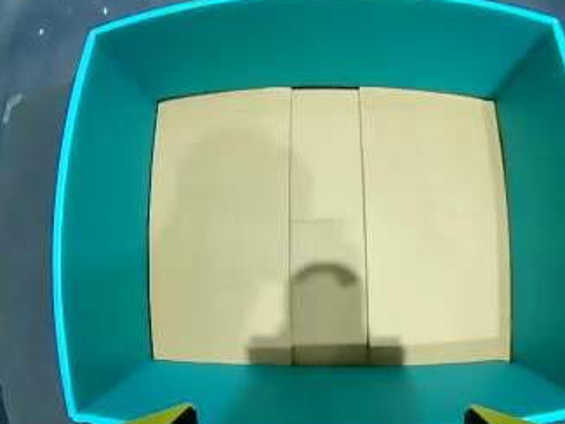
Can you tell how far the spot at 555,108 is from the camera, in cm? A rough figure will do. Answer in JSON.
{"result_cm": 22}

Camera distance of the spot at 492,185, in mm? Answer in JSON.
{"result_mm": 318}

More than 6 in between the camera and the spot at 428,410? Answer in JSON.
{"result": true}

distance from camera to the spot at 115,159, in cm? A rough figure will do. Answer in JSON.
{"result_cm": 30}

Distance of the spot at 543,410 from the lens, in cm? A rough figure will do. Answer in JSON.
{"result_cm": 16}

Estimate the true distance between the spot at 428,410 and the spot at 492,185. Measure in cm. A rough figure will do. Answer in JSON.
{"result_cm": 23}

